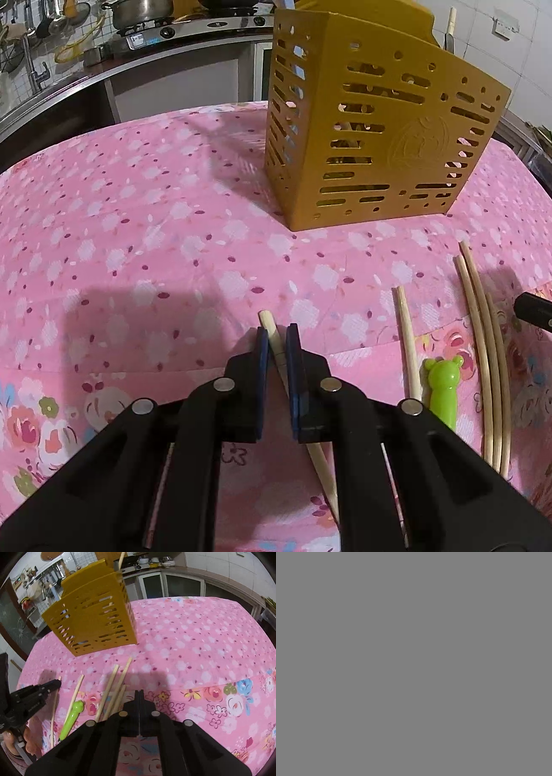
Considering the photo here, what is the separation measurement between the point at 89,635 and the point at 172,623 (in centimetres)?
16.6

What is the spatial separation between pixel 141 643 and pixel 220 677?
14.5cm

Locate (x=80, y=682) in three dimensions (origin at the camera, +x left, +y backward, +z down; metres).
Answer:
(0.105, -0.170, 0.032)

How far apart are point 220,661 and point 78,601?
0.236 meters

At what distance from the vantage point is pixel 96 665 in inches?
7.25

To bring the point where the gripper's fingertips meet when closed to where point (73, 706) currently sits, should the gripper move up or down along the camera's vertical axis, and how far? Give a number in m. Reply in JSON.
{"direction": "down", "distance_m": 0.029}

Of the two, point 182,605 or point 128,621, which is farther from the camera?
point 182,605

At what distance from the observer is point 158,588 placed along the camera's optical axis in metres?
1.002

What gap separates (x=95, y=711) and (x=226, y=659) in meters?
0.226

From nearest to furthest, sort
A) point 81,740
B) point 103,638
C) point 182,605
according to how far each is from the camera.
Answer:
point 81,740, point 103,638, point 182,605

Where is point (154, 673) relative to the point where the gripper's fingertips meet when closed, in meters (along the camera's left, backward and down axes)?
(-0.022, -0.021, -0.024)

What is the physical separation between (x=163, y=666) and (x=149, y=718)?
93 millimetres

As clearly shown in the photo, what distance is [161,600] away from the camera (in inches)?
10.53

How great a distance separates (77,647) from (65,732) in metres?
0.167

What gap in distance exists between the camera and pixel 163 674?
0.147 metres

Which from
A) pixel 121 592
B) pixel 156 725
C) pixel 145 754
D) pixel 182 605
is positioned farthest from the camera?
pixel 182 605

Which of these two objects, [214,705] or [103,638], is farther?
[103,638]

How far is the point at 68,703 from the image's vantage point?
0.152 m

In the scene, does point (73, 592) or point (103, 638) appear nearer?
point (73, 592)

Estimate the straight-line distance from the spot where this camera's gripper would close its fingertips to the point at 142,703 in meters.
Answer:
0.037

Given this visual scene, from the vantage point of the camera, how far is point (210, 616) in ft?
0.645

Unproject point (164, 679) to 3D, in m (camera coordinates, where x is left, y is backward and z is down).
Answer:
(-0.036, -0.142, 0.020)

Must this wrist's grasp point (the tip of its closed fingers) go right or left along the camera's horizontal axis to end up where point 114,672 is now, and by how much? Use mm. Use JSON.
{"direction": "left", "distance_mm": 39}

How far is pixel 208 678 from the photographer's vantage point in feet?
0.414

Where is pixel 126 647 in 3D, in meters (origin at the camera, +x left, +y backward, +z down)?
(0.021, -0.192, -0.032)

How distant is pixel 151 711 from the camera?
0.083 m

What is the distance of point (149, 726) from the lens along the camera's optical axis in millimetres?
68
